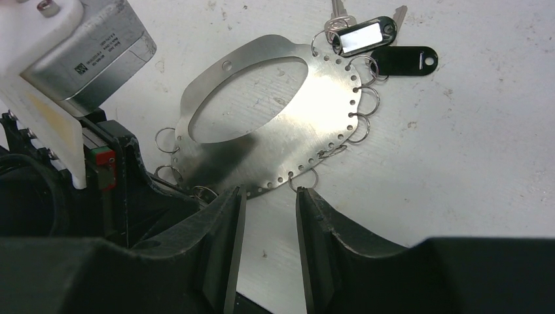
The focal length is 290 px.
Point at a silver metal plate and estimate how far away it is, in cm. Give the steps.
Position in the image: (253, 160)
Edge pixels: (172, 165), (347, 68)
Size in the image = √((347 − 172)² + (165 − 68)²) = 200 px
Actual size ≈ 16.9 cm
Depth = focal length × actual size / size in the image = 290 × 16.9 / 200 = 24.5 cm
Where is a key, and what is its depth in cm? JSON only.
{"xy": [341, 21], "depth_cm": 22.8}
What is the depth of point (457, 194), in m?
0.197
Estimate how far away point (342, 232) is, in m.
0.084
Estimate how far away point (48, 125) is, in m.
0.101
